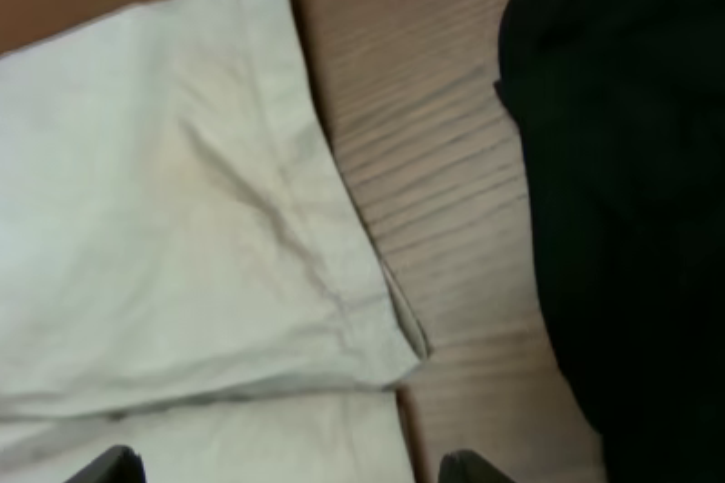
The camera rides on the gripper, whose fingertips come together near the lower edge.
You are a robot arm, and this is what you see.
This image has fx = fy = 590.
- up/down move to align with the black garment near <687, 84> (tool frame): 0.039 metres up.
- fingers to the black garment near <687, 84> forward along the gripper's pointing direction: 0.180 metres.
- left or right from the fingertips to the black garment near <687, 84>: Right.
